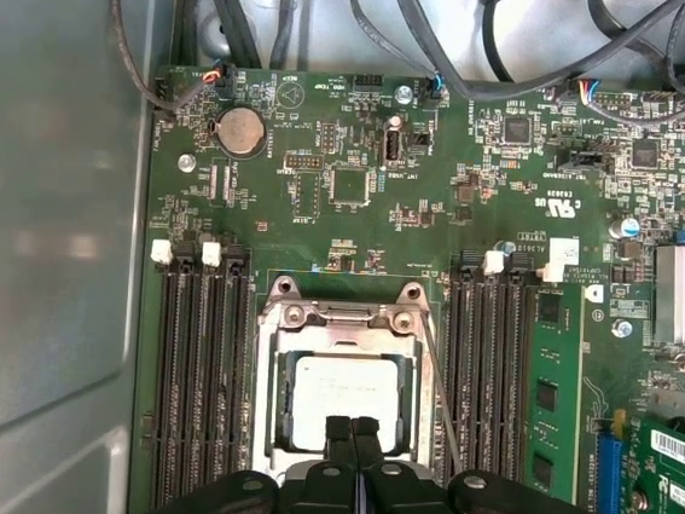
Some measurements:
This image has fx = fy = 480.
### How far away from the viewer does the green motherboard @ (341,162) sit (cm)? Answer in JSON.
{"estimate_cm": 21.2}

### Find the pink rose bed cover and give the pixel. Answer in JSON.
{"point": null}

